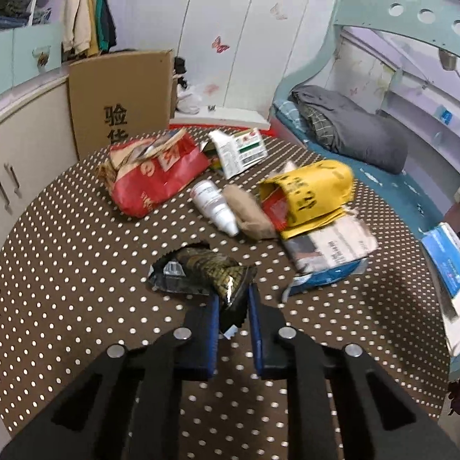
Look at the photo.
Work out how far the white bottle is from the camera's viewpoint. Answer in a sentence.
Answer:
The z-distance from the camera to the white bottle is 193 millimetres.
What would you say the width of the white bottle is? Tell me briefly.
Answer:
For the white bottle, the width is 24 millimetres.
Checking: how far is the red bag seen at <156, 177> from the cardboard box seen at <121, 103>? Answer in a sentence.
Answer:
The estimated distance from the cardboard box seen at <121, 103> to the red bag seen at <156, 177> is 787 millimetres.
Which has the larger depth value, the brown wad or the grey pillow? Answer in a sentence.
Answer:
Of the brown wad and the grey pillow, the one sitting further away is the grey pillow.
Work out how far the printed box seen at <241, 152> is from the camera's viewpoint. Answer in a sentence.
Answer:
The printed box seen at <241, 152> has a depth from the camera of 261 millimetres.
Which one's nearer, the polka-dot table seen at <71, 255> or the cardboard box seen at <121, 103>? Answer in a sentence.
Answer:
For the polka-dot table versus the cardboard box seen at <121, 103>, closer to the camera is the polka-dot table.
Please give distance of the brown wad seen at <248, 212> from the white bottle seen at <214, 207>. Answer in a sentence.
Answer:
In the real scene, the brown wad and the white bottle are separated by 30 millimetres, point to point.
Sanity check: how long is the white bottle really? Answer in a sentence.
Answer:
Judging from the image, the white bottle is about 60 millimetres long.
